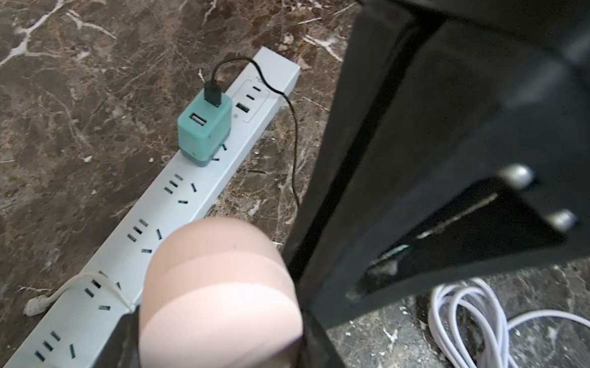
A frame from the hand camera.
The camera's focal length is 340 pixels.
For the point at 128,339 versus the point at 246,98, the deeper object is the point at 246,98.
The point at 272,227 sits 29.3 cm from the camera.
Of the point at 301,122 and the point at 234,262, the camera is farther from the point at 301,122.
